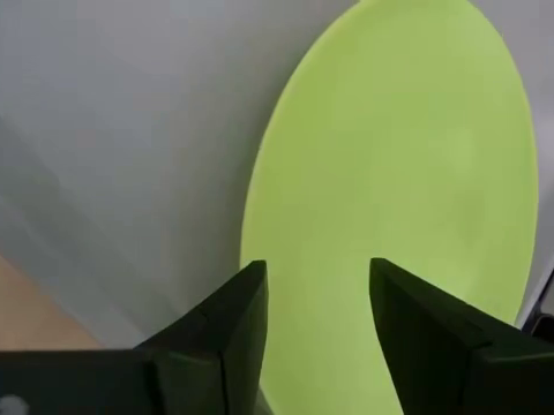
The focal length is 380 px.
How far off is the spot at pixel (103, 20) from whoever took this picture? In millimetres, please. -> Approximately 117 millimetres.
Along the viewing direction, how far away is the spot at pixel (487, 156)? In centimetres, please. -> Approximately 24.2 centimetres.
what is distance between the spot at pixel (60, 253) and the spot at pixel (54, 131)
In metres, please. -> Approximately 0.037 metres.
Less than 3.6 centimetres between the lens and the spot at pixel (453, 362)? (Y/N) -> N.
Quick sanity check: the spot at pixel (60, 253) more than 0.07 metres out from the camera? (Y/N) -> Y.
